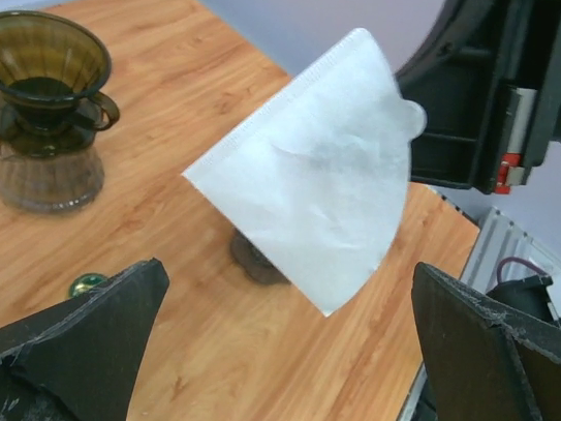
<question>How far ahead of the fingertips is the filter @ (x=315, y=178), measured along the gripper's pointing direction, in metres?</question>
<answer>0.077</answer>
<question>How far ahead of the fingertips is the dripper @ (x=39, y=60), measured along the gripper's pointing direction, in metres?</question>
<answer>0.277</answer>
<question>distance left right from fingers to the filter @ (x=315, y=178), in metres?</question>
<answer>right by 0.015</answer>
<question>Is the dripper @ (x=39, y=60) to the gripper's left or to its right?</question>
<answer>left</answer>
